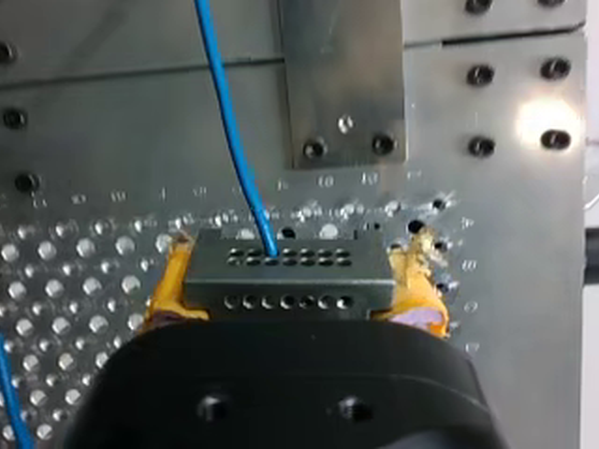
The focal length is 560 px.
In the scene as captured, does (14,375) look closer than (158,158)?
No

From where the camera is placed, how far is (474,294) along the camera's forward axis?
26.4 centimetres

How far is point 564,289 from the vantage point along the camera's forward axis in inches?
10.21

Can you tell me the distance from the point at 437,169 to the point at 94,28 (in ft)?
0.55

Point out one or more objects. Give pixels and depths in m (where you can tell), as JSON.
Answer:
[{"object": "connector", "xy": [285, 272], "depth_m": 0.115}, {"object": "cable", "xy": [233, 141]}]

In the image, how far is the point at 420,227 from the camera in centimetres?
26.0

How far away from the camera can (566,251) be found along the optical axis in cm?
25.6

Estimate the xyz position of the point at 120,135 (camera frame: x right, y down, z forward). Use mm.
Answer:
(-85, -42, 264)

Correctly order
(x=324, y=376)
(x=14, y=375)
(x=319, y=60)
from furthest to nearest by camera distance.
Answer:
(x=14, y=375) → (x=319, y=60) → (x=324, y=376)

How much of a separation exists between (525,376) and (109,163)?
22.3 cm

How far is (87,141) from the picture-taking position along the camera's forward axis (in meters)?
0.27

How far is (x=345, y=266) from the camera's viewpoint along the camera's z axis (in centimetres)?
11.7

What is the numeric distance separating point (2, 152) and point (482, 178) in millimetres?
227

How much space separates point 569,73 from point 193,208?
176mm

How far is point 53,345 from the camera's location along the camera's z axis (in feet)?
0.95

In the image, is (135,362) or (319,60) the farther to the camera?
(319,60)

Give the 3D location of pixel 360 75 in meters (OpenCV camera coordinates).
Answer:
(0.026, -0.065, 0.246)

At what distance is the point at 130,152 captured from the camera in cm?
26.5
